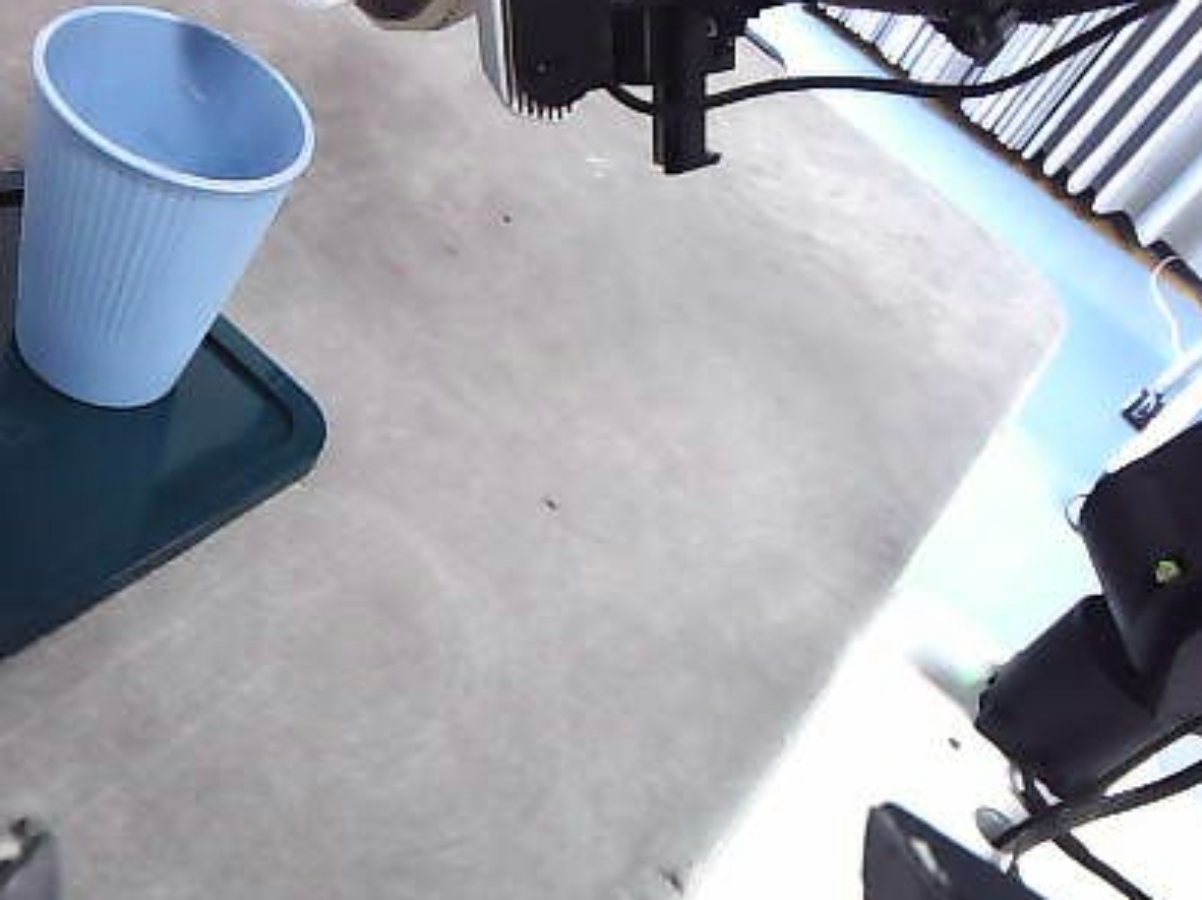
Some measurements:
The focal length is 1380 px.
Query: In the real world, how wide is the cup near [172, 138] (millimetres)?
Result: 73
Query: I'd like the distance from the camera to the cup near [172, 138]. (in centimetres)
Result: 45.9
